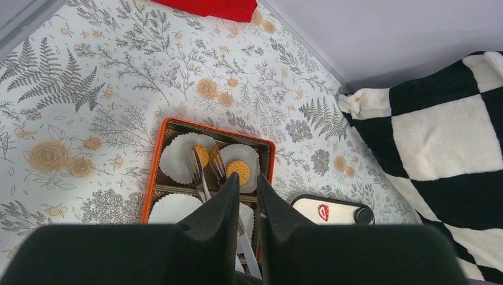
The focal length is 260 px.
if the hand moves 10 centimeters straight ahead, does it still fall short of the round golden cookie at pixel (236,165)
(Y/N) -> Y
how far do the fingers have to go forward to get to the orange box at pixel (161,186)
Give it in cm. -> 12.3
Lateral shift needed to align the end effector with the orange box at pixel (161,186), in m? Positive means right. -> -0.139
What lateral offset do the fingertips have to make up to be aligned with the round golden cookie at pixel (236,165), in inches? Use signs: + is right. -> -1.1
